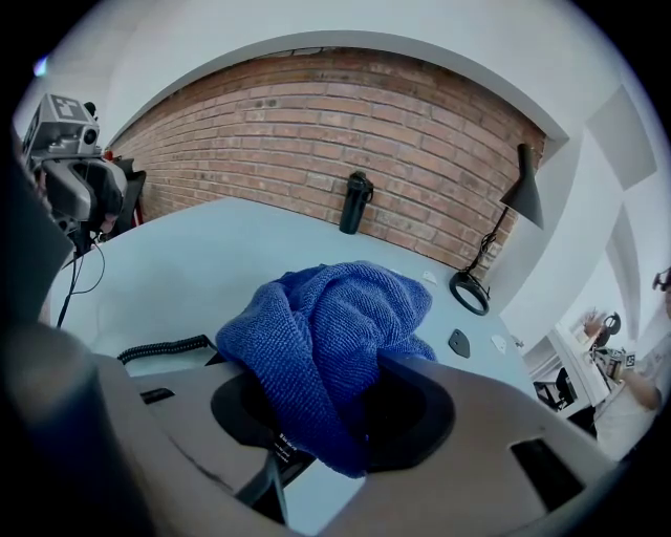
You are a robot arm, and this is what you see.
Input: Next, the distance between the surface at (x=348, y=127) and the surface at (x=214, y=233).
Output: They're about 21.5in apart.
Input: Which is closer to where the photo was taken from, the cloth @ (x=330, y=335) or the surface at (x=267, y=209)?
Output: The cloth @ (x=330, y=335) sits closer.
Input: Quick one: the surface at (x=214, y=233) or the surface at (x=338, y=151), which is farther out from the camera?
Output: Looks like the surface at (x=338, y=151).
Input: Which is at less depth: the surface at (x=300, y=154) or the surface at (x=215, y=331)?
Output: Looks like the surface at (x=215, y=331).
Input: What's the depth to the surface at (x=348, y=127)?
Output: Looks like 17.3in.
